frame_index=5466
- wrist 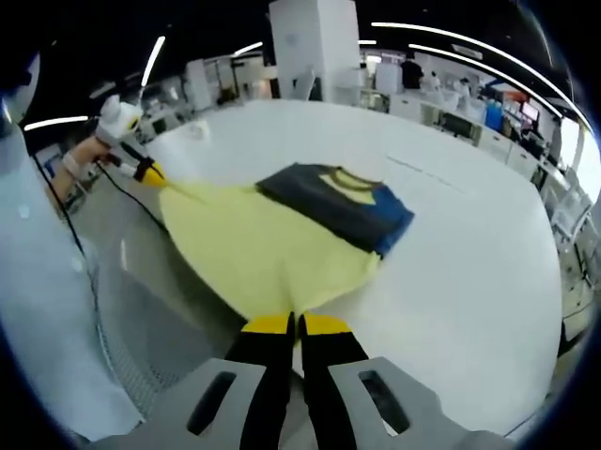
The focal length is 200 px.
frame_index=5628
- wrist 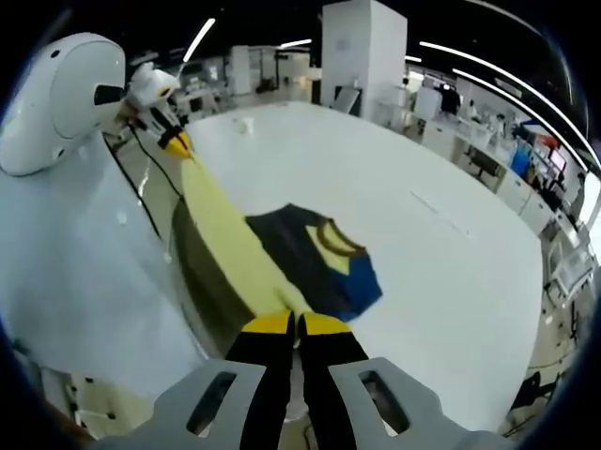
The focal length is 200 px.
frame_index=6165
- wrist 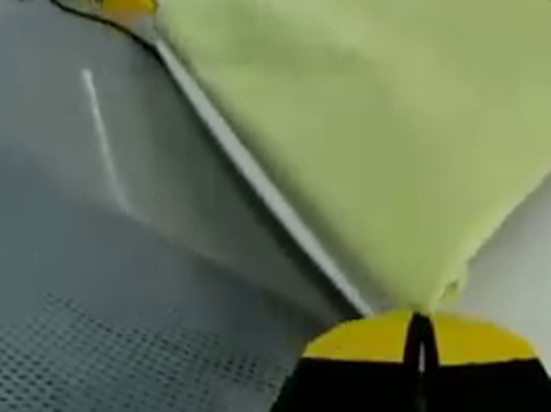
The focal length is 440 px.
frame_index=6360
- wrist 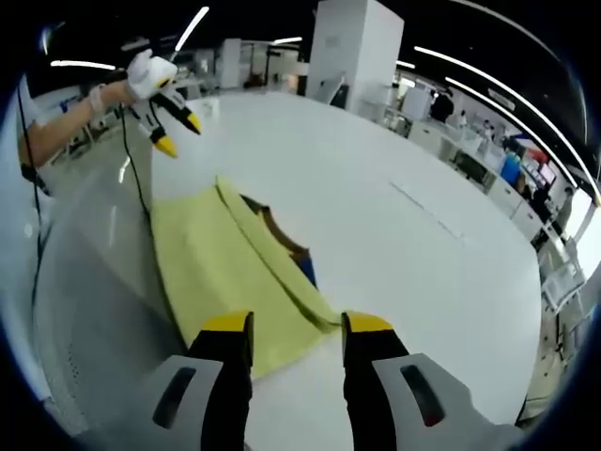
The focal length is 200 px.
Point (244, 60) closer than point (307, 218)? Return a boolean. False
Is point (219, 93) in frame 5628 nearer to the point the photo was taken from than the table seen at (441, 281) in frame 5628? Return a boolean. False
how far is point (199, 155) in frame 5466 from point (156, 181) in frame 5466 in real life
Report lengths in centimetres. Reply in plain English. My estimate is 49.3cm.
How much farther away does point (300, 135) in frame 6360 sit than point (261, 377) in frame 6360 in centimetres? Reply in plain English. Roughly 51.3cm.
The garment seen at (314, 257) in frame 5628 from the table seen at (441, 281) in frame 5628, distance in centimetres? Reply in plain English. It comes to 31.7cm.
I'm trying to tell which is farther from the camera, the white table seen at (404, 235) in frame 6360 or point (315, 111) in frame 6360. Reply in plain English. The farther one is point (315, 111) in frame 6360.
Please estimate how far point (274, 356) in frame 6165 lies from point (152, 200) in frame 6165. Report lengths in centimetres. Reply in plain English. Looks like 13.7cm.
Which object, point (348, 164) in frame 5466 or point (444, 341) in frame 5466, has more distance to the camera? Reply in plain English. Point (348, 164) in frame 5466, by depth.
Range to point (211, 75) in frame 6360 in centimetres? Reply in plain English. I'd say 378.4cm.
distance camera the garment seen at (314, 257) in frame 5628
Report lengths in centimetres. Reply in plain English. It's 42.6cm away.
